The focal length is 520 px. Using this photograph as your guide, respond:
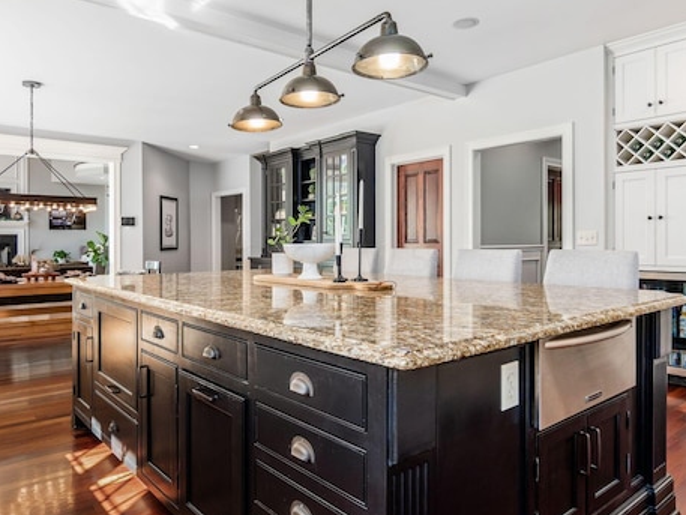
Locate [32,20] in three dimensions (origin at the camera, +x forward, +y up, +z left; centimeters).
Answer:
(334, 154, 202)

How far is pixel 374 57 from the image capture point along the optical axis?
2.10 metres

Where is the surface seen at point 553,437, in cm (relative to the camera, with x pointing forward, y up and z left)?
(145, -50, -58)

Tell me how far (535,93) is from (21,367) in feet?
16.3

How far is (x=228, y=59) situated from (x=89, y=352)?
257 cm

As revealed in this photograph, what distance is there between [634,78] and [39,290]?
5321 millimetres

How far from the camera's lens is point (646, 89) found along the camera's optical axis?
383 cm

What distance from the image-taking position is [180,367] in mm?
1761

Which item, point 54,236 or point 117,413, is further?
point 54,236

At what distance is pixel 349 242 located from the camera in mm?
5549

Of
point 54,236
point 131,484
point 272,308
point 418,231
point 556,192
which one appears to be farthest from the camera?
point 54,236

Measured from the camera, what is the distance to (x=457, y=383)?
1.18 meters

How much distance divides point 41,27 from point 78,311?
2031 mm

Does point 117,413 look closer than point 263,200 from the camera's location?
Yes

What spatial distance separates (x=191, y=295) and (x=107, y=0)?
6.54 ft

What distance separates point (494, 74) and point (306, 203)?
2.64 metres

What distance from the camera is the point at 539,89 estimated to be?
4.34m

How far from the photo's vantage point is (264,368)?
1.35 meters

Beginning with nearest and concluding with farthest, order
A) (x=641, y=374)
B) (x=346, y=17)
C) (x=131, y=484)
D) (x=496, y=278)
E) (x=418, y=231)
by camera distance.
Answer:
1. (x=641, y=374)
2. (x=131, y=484)
3. (x=496, y=278)
4. (x=346, y=17)
5. (x=418, y=231)

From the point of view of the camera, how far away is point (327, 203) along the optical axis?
5.89 meters

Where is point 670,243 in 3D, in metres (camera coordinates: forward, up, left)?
(3.75, 0.10, -2.33)

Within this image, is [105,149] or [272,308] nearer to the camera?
[272,308]

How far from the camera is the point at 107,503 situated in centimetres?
209
